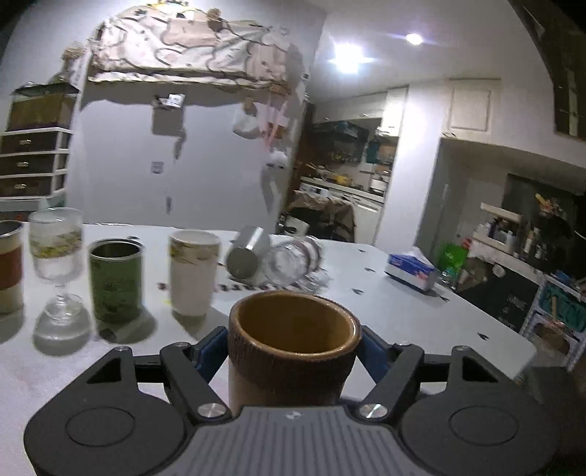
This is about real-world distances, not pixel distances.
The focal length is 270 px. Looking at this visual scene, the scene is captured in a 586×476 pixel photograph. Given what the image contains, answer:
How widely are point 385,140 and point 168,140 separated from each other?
1.909 metres

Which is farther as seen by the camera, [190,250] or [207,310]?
[207,310]

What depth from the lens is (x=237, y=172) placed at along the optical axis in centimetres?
126.2

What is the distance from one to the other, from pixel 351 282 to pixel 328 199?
102.9 cm

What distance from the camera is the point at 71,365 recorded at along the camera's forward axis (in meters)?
0.188

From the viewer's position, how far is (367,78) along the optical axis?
6.395 feet

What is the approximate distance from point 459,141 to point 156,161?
6.092 ft

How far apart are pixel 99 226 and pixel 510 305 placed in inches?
77.59

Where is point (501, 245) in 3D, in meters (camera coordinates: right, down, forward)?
(1.293, -0.136, 1.327)

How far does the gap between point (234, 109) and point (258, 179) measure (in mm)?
378

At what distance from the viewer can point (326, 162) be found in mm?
3638

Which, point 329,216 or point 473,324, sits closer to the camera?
point 473,324

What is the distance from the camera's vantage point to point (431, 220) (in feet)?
6.029

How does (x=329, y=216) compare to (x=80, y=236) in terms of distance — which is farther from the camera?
(x=329, y=216)

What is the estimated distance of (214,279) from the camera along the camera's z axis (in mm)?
333

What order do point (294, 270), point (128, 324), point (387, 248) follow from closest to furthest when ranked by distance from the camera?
1. point (128, 324)
2. point (294, 270)
3. point (387, 248)

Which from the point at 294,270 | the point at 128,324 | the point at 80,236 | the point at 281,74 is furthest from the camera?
the point at 281,74

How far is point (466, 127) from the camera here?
136.7cm

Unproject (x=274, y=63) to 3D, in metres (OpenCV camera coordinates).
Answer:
(-0.086, -0.984, 1.043)

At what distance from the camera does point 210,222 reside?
1303 mm

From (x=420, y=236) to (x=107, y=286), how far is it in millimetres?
1991

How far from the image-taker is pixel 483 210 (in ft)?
4.772

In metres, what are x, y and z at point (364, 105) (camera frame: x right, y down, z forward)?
(0.747, -1.686, 2.407)
